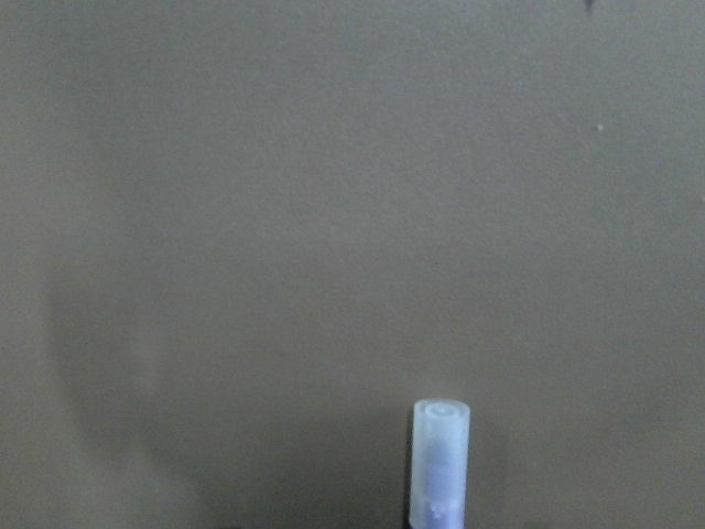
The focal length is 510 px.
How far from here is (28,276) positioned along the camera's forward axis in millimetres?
150

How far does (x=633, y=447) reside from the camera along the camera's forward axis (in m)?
0.150

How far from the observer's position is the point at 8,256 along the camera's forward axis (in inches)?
5.89

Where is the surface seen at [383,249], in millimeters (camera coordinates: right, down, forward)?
(9, -4, 146)

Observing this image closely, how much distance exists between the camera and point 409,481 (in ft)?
0.502

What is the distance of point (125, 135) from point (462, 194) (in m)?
0.097

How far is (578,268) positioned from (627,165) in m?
0.031

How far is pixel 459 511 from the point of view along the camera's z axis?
144 millimetres

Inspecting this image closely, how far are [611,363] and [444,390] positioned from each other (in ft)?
0.161

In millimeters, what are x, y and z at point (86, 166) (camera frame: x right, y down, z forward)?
(-77, -28, 146)

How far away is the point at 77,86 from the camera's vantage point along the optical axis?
0.471ft

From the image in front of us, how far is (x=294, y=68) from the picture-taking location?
14.1cm

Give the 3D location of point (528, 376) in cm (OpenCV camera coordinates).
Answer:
(5.1, 3.3, 14.9)

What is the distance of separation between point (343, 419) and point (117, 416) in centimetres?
6.8

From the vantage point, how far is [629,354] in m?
0.147

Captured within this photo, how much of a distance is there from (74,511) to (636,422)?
173 millimetres

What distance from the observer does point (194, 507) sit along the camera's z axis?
0.156 m

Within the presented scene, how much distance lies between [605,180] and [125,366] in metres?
0.149
